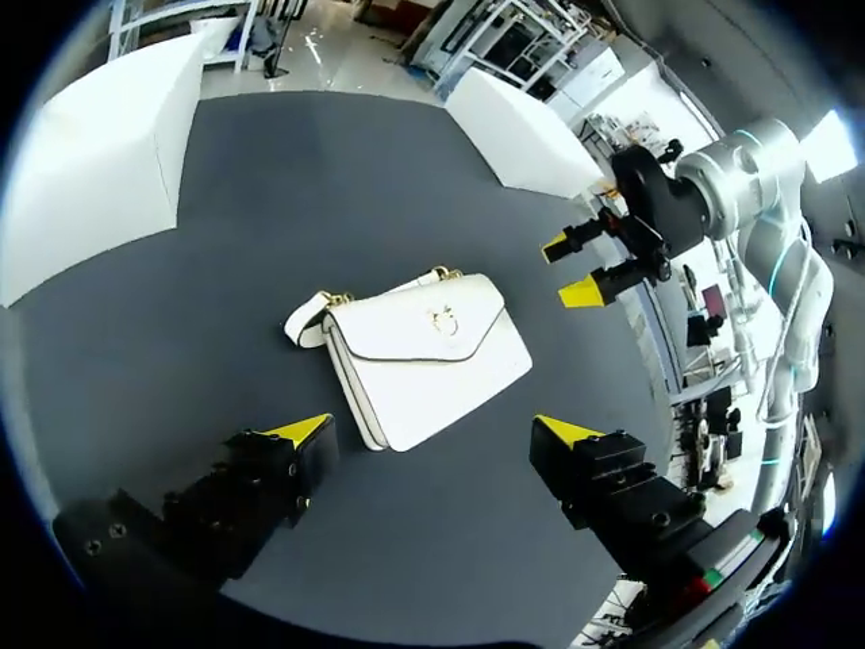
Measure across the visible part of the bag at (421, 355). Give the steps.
Actual size ≈ 13.7 cm
Edges: (379, 294), (463, 415)
Apparent size = √((463 - 379)² + (415 - 294)²) = 147 px
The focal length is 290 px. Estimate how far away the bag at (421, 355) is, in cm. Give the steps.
Distance = focal length · actual size / apparent size = 290 · 13.7 / 147 = 27.0 cm
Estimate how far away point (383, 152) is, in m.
0.42
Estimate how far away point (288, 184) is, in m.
0.31
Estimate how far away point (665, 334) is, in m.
0.98
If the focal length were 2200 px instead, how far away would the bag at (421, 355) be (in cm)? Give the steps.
Distance = focal length · actual size / apparent size = 2200 · 13.7 / 147 = 205.0 cm
